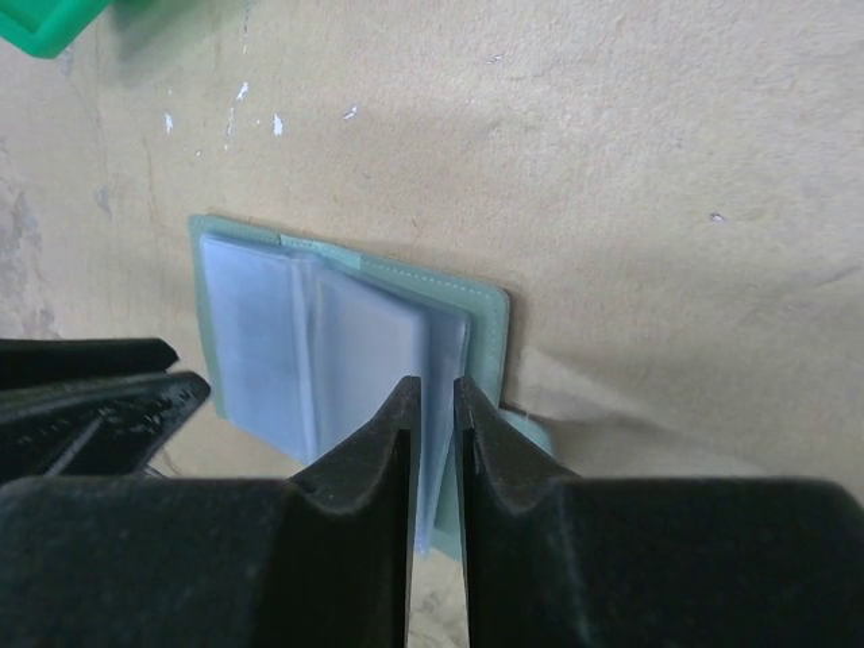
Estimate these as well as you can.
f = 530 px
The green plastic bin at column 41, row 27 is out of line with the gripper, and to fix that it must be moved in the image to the right.
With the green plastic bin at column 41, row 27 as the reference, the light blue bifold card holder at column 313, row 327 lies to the right in the picture.
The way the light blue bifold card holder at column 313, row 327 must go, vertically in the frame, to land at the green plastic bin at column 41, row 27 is up.
